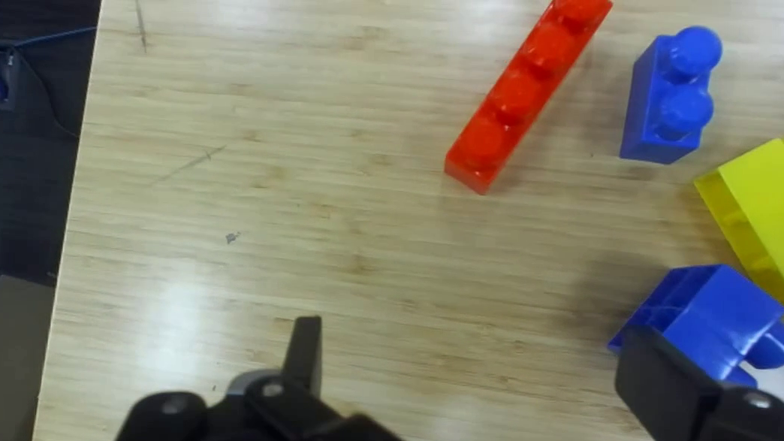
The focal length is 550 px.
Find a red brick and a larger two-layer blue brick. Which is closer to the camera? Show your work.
Red brick: pixel (517, 98), depth ≈ 30.7 cm
Larger two-layer blue brick: pixel (721, 315), depth ≈ 27.7 cm
Comparison: 27.7 < 30.7
Closer to the camera: larger two-layer blue brick
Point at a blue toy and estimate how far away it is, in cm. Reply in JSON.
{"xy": [653, 104], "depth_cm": 30.8}
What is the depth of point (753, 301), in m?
0.275
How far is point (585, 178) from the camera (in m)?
0.350
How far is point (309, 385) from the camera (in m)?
0.124
